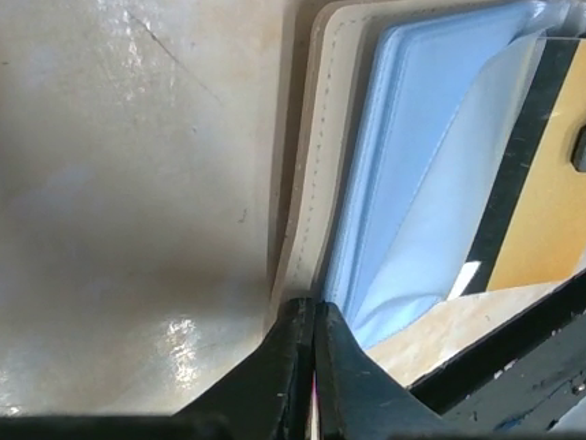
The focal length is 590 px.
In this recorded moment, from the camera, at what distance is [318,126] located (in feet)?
0.39

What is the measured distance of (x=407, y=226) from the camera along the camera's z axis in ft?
0.48

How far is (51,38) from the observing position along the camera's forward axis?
0.280ft

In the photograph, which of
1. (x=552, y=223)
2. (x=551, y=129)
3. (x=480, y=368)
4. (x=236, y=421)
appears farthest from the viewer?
(x=480, y=368)

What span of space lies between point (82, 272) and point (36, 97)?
1.34 inches

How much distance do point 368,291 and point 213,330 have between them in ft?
0.13

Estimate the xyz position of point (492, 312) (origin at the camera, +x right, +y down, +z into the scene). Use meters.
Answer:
(0.081, 0.038, 0.237)

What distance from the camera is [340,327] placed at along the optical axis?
12.0cm

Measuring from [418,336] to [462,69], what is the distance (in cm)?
10.7

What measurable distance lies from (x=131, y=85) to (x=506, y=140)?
0.10 m

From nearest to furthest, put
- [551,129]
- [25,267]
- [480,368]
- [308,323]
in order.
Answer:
[25,267], [308,323], [551,129], [480,368]

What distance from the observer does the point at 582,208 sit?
18.8 cm

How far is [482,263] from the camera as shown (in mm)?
181

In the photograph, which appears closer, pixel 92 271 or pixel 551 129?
pixel 92 271

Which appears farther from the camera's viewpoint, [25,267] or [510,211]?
[510,211]

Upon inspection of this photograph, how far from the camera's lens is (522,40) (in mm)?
138

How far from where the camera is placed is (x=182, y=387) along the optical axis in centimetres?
14.2

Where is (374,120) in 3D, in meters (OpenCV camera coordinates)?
(0.017, -0.020, 0.122)

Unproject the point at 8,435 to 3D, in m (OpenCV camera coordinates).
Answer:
(-0.016, 0.012, 0.033)

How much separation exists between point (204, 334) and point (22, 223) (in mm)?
53

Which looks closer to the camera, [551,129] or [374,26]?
[374,26]

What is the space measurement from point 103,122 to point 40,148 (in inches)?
0.41

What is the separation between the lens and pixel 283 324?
0.12 m
